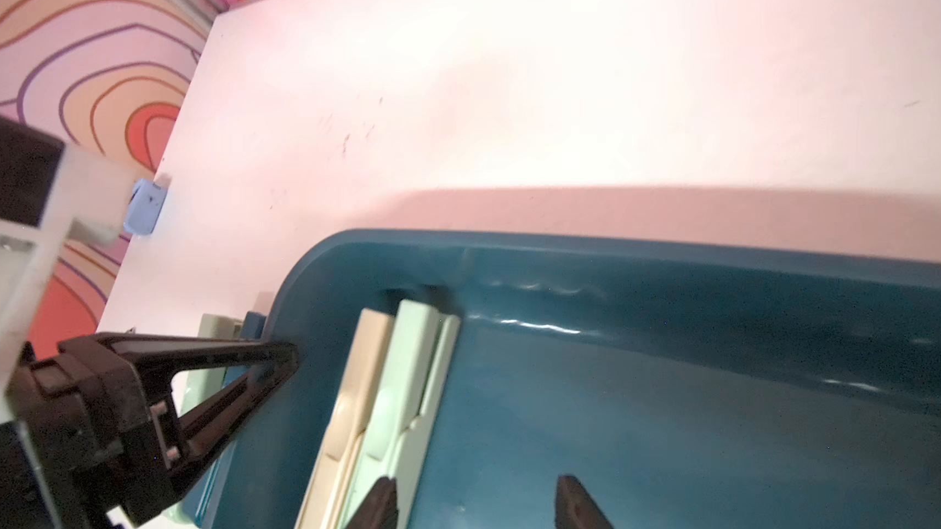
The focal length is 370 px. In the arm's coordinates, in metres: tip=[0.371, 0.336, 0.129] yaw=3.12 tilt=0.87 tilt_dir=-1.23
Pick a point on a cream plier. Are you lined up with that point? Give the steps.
Cream plier: at (352, 403)
Where the gripper would land if lowered vertically: (560, 462)
Gap right in the image ~ -0.111 m
Gap up in the image ~ 0.027 m
Image right, in the arm's axes = (cos(yaw), sin(yaw)) = (cos(3.12), sin(3.12)) = (-1.000, 0.022)
Image up, in the arm's axes = (-sin(yaw), cos(yaw)) = (-0.022, -1.000)
Move = gap right * image right + gap up * image up = -0.111 * (-1.000, 0.022) + 0.027 * (-0.022, -1.000) = (0.110, -0.029) m
Goal = tip + move = (0.371, 0.336) + (0.110, -0.029) = (0.481, 0.307) m
Length of the move = sqrt(0.110**2 + (-0.029)**2) = 0.114 m
Lined up (within 0.02 m)? 0.114 >= 0.02, so no
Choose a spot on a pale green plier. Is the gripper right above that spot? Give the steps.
Pale green plier: at (415, 369)
Where the gripper would land if lowered vertically: (560, 462)
Gap right in the image ~ -0.071 m
Gap up in the image ~ 0.043 m
Image right, in the arm's axes = (cos(yaw), sin(yaw)) = (cos(3.12), sin(3.12)) = (-1.000, 0.022)
Image up, in the arm's axes = (-sin(yaw), cos(yaw)) = (-0.022, -1.000)
Move = gap right * image right + gap up * image up = -0.071 * (-1.000, 0.022) + 0.043 * (-0.022, -1.000) = (0.070, -0.045) m
Goal = tip + move = (0.371, 0.336) + (0.070, -0.045) = (0.441, 0.291) m
Length of the move = sqrt(0.070**2 + (-0.045)**2) = 0.083 m
Lined up (within 0.02 m)? 0.083 >= 0.02, so no
